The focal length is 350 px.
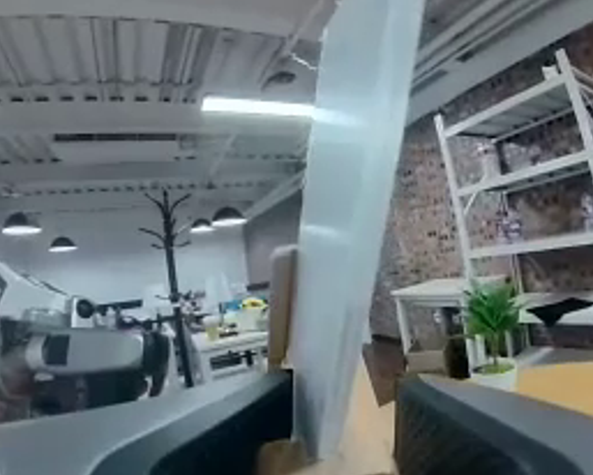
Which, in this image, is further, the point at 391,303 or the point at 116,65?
the point at 391,303

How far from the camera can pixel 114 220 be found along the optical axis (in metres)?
5.780

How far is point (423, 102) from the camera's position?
128.54 inches

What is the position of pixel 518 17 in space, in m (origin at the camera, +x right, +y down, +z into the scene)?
(1.566, -1.590, 1.899)

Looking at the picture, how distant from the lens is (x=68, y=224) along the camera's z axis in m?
5.497

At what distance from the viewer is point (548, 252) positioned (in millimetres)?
2225

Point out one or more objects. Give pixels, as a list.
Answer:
- card (365, 160)

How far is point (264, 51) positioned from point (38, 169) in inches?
160.92

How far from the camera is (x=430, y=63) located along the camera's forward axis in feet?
8.547

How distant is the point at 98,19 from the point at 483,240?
3.655 meters

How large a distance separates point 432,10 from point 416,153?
146.7cm

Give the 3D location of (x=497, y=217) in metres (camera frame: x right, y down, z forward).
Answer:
(1.693, -0.146, 2.637)

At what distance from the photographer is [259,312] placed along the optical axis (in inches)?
90.73

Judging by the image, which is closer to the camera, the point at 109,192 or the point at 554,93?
the point at 554,93

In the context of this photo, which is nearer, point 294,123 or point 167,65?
point 167,65

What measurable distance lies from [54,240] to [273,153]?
3972 mm

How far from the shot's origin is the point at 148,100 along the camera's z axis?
360.9 centimetres

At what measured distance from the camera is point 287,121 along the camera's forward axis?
4.089 meters
